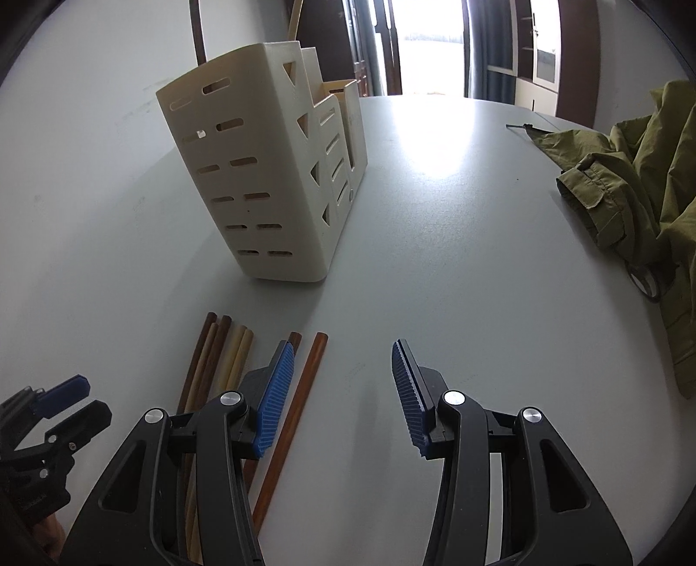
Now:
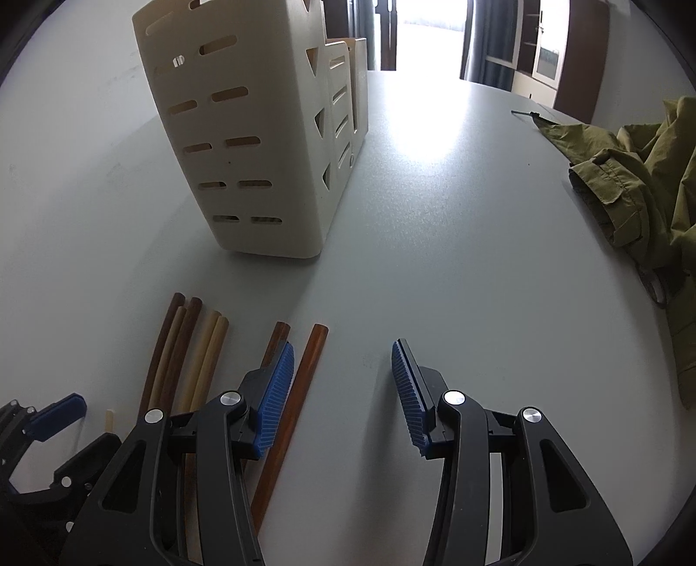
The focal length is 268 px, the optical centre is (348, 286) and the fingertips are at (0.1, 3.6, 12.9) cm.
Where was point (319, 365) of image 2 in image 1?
[320, 369]
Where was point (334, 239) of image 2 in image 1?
[338, 264]
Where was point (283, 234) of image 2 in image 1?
[293, 264]
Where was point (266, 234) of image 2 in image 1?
[280, 264]
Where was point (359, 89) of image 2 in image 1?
[354, 130]
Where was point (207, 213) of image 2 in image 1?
[232, 247]
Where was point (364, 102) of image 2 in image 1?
[360, 140]
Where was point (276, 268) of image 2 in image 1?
[291, 290]
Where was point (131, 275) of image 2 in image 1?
[169, 298]
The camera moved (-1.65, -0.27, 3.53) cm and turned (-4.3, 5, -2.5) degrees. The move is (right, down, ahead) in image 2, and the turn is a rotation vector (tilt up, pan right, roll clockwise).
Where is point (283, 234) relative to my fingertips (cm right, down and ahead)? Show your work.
In image 1: (293, 264)
Lens distortion: too large to triangulate
Estimated depth ≈ 14.1 cm
Right of the camera ≈ -3.6 cm
Down from the camera ≈ -2.8 cm
Offset = (right, down, depth) - fingertips = (-3.6, -2.8, 14.1) - (0.1, 3.6, 12.9) = (-3.7, -6.4, 1.2) cm
Would the fingertips close on that exact spot? no
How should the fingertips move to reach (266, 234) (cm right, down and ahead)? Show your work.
In image 1: (280, 264)
Lens distortion: too large to triangulate
Estimated depth ≈ 14.4 cm
Right of the camera ≈ -4.7 cm
Down from the camera ≈ -2.9 cm
Offset = (right, down, depth) - fingertips = (-4.7, -2.9, 14.4) - (0.1, 3.6, 12.9) = (-4.8, -6.5, 1.5) cm
Would the fingertips close on that exact spot? no
